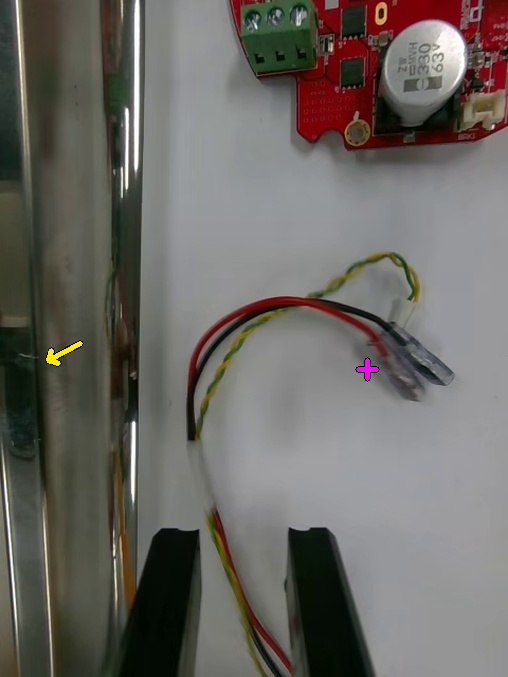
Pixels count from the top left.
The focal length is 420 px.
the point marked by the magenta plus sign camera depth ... 12.1 centimetres
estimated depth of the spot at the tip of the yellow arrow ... 10.2 centimetres
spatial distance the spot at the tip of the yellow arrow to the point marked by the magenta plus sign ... 8.6 centimetres
